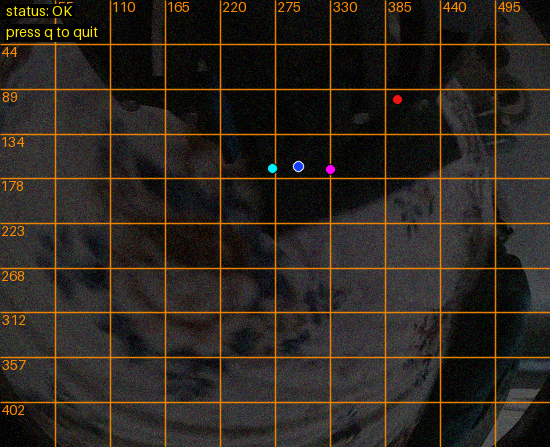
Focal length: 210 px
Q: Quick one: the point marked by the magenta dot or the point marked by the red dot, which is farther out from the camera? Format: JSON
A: {"result": "point marked by the magenta dot"}
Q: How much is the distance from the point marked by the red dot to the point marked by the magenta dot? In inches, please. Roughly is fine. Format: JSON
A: {"result_in": 3}
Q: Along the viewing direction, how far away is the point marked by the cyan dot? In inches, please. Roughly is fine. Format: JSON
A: {"result_in": 5}
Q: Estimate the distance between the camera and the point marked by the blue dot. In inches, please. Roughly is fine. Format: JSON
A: {"result_in": 5}
